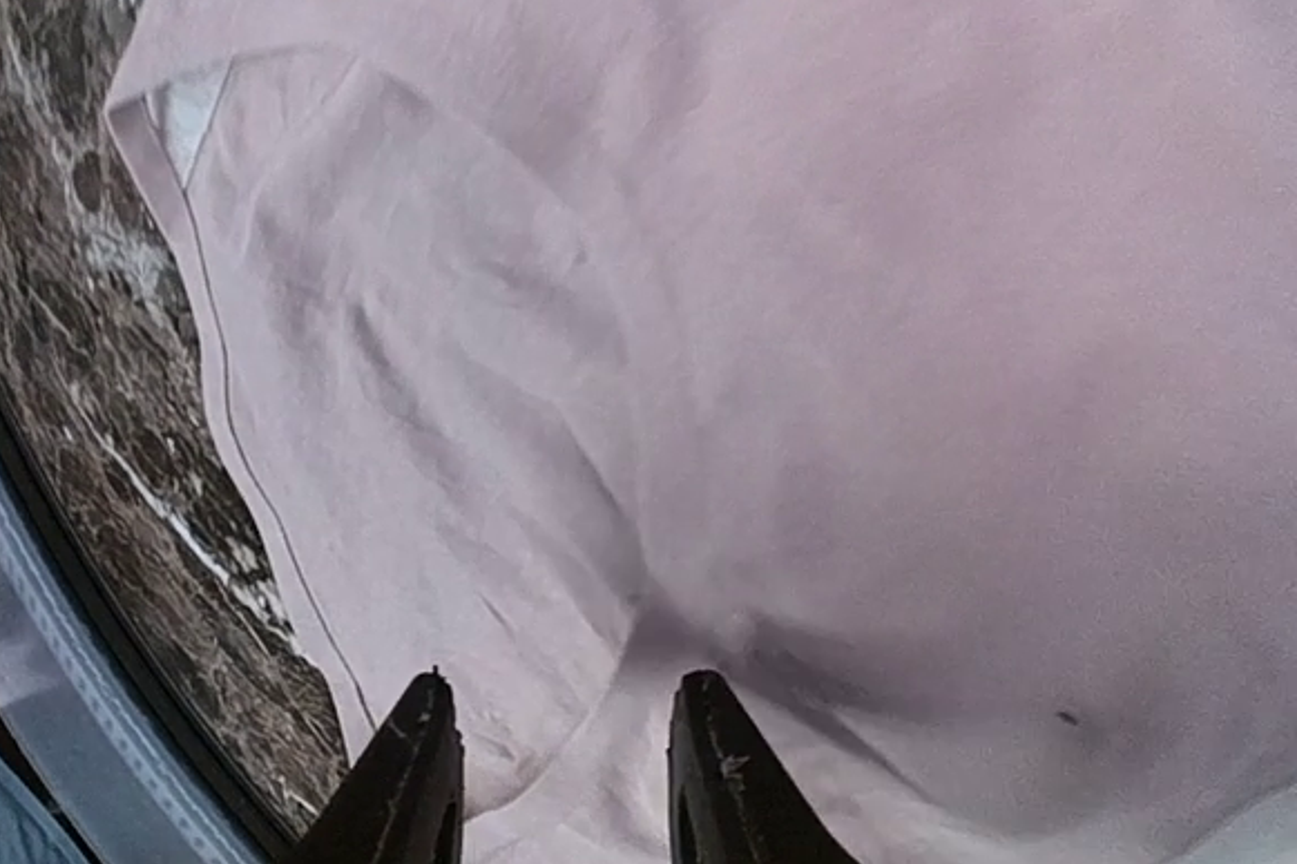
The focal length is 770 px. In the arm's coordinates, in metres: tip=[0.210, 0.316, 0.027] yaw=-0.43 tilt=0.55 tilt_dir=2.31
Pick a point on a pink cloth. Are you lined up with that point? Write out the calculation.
Pink cloth: pixel (733, 244)
Going straight down, the gripper lands at: (619, 678)
Gap right in the image: about 0.014 m
Gap up in the image: about 0.065 m
Image right, in the arm's axes = (cos(yaw), sin(yaw)) = (cos(-0.43), sin(-0.43)) = (0.909, -0.417)
Image up, in the arm's axes = (-sin(yaw), cos(yaw)) = (0.417, 0.909)
Move = gap right * image right + gap up * image up = 0.014 * (0.909, -0.417) + 0.065 * (0.417, 0.909) = (0.040, 0.053) m
New position = tip + move = (0.210, 0.316) + (0.040, 0.053) = (0.250, 0.369) m
Length of the move = sqrt(0.040^2 + 0.053^2) = 0.066 m
Lined up (within 0.02 m)? 0.066 >= 0.02, so no
